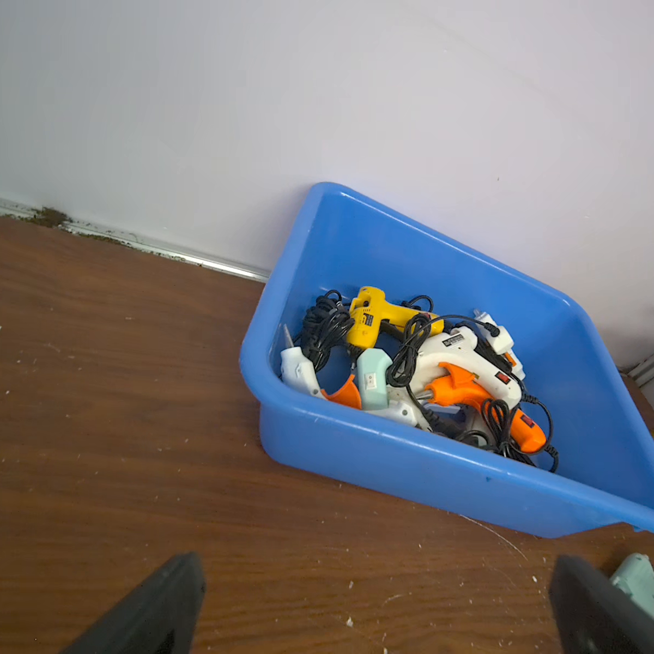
Measured at the fingertips, my distance to the yellow glue gun at (370, 307) is 334 millimeters.
